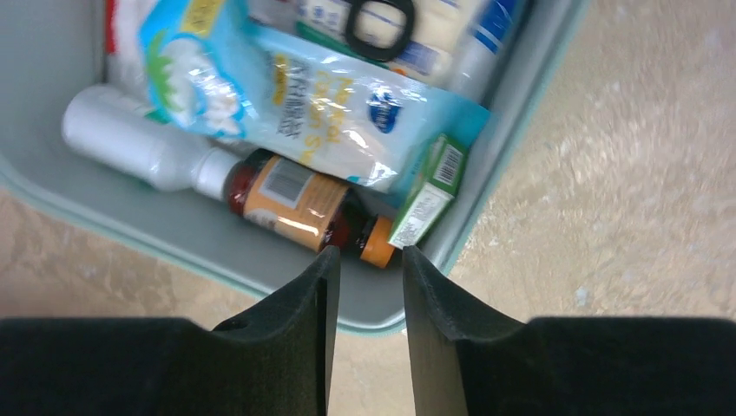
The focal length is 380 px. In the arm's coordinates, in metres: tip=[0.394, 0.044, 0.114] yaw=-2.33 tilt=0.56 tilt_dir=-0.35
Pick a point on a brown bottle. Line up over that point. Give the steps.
Brown bottle: pixel (290, 198)
Going straight down, the gripper lands at: (402, 195)
Gap right in the image ≈ -0.058 m
Gap up in the image ≈ 0.000 m
Image right, in the arm's axes = (cos(yaw), sin(yaw)) = (cos(-2.33), sin(-2.33)) = (-0.688, -0.725)
Image up, in the arm's axes = (-sin(yaw), cos(yaw)) = (0.725, -0.688)
Move = gap right × image right + gap up × image up = -0.058 × (-0.688, -0.725) + 0.000 × (0.725, -0.688) = (0.040, 0.042) m
New position = tip + move = (0.394, 0.044) + (0.040, 0.042) = (0.434, 0.086) m
Length of the move = √(0.040² + 0.042²) = 0.058 m
Lined up to begin with (within 0.02 m)? 0.058 ≥ 0.02, so no
